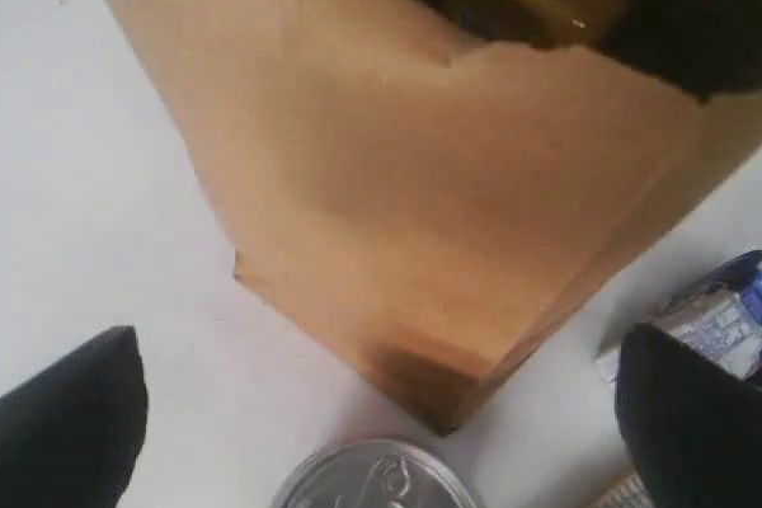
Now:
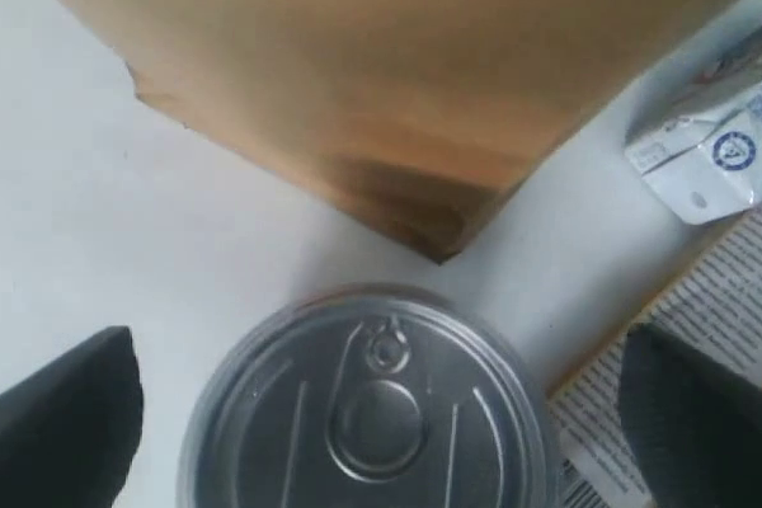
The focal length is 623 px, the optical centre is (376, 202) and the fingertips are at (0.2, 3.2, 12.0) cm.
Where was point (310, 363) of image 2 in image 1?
[344, 483]
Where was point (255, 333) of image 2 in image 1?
[311, 458]
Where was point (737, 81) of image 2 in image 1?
[676, 318]
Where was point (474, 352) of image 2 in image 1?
[450, 488]
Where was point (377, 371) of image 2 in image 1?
[387, 494]
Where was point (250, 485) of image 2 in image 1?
out of view
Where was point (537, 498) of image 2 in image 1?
out of view
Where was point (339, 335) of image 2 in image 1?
[366, 466]
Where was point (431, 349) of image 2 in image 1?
[422, 483]
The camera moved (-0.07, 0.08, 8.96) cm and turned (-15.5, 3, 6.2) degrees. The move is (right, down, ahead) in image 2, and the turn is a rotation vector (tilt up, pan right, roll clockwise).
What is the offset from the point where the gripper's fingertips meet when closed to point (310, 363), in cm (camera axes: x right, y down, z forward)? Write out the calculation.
Match in image 1: (344, 483)
Lens distortion: small
Corrected for the turn = (344, 483) rotated by (15.5, -3, -6.2) degrees = (334, 302)
Parallax in y = 302 - 363 = -61 px
Pixels from centre = 302 - 202 = 100 px
Depth = (focal length * move down - pixels from centre * move ahead) / parallax = (623 * 0.08 - 100 * 8.96) / (-61) = (49.84 - 896) / (-61) = -846.16 / (-61) = 13.9 cm
Right of the camera = (x - centre x) * depth / focal length = (310 - 376) * 13.9 / 623 = -1.5 cm
Down from the camera = (y - centre y) * depth / focal length = (363 - 202) * 13.9 / 623 = 3.6 cm
Offset = (right, down, depth) - fingertips = (-1.5, 3.6, 13.9) - (0.2, 3.2, 12.0) = (-1.7, 0.4, 1.9) cm
Would the fingertips close on that exact spot? no
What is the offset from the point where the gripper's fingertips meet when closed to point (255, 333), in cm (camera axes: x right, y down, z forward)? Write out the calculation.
Match in image 1: (311, 458)
Lens distortion: small
Corrected for the turn = (311, 458) rotated by (15.5, -3, -6.2) degrees = (301, 285)
Parallax in y = 285 - 333 = -48 px
Pixels from centre = 285 - 202 = 83 px
Depth = (focal length * move down - pixels from centre * move ahead) / parallax = (623 * 0.08 - 83 * 8.96) / (-48) = (49.84 - 743.68) / (-48) = -693.84 / (-48) = 14.5 cm
Right of the camera = (x - centre x) * depth / focal length = (255 - 376) * 14.5 / 623 = -2.8 cm
Down from the camera = (y - centre y) * depth / focal length = (333 - 202) * 14.5 / 623 = 3.0 cm
Offset = (right, down, depth) - fingertips = (-2.8, 3.0, 14.5) - (0.2, 3.2, 12.0) = (-3.0, -0.2, 2.5) cm
Would the fingertips close on that exact spot? no
